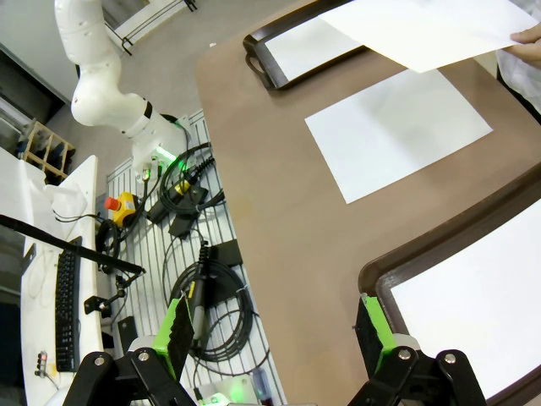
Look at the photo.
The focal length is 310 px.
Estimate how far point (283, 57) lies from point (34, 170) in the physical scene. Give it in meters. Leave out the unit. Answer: 1.046
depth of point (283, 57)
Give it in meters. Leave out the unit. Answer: 0.694
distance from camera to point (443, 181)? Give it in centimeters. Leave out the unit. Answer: 43.0
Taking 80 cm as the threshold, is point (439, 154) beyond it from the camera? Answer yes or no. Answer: No.
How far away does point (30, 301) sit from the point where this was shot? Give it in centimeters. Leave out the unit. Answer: 93.1
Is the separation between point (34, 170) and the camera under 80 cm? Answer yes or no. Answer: No.
